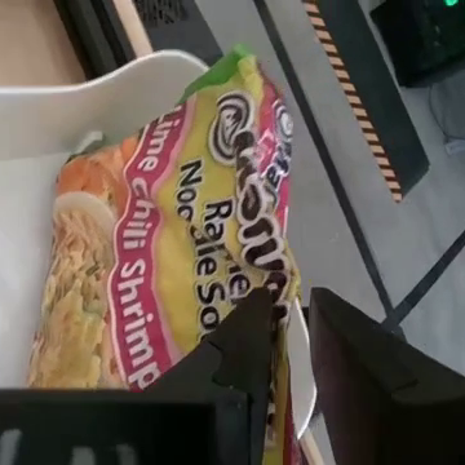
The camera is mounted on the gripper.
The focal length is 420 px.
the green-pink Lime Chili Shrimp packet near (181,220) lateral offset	Left: 1.2 inches.
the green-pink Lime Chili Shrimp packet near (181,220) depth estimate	4.9 inches.
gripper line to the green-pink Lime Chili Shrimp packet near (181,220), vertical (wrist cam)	Up: 0.6 inches.
